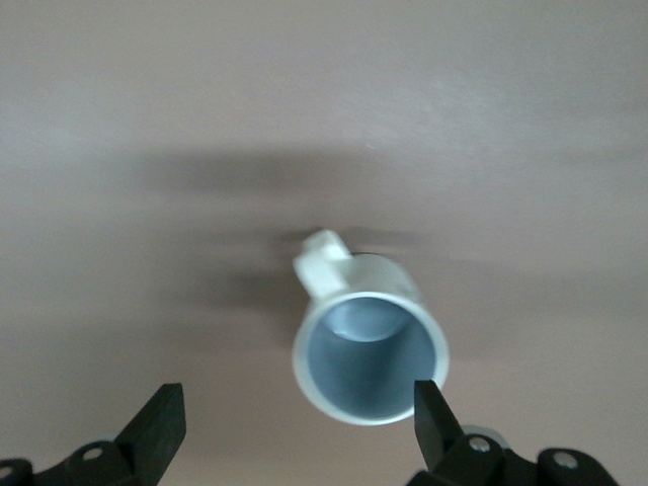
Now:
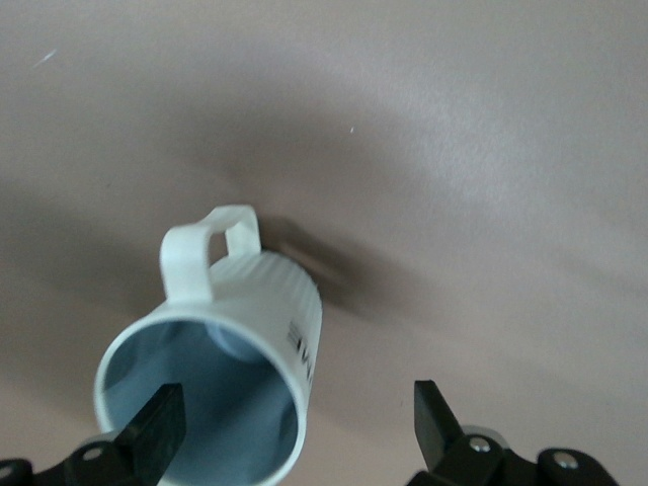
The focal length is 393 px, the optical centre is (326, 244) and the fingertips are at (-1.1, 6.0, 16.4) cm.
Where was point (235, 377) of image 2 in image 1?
[376, 351]
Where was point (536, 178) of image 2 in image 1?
[511, 114]
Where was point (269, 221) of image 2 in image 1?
[344, 233]
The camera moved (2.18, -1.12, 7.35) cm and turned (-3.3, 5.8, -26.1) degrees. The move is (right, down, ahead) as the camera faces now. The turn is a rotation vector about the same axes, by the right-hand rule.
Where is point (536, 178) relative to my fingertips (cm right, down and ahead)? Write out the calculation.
Match in image 1: (511, 114)
Lens distortion: small, but the shift is too small to rely on once the turn is undone
Depth by eye ≈ 20.2 cm
Right of the camera = (x - centre x) · depth / focal length = (536 - 326) · 20.2 / 393 = 10.8 cm
Down from the camera = (y - centre y) · depth / focal length = (178 - 244) · 20.2 / 393 = -3.4 cm
Offset = (right, down, depth) - fingertips = (10.8, -3.4, 20.2) - (-1.1, 6.0, 16.4) = (11.9, -9.4, 3.8) cm
If I closed now, would that point be between the fingertips? no
